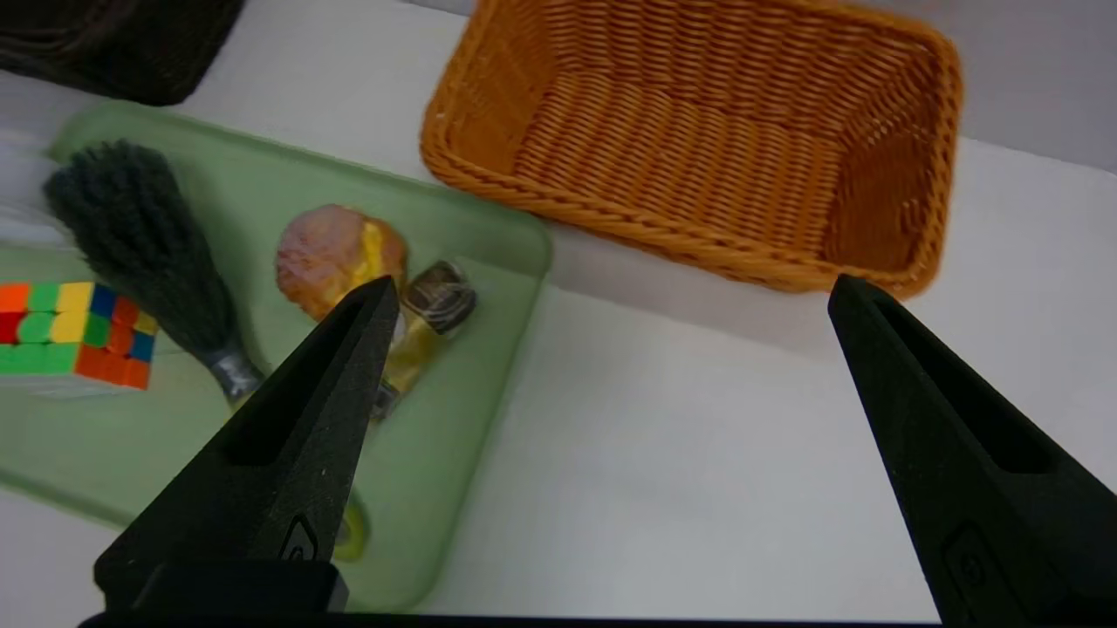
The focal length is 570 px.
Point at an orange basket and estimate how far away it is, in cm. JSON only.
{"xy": [698, 147], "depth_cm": 40.5}
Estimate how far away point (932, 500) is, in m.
0.083
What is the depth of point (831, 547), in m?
0.326
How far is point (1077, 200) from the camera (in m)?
0.404
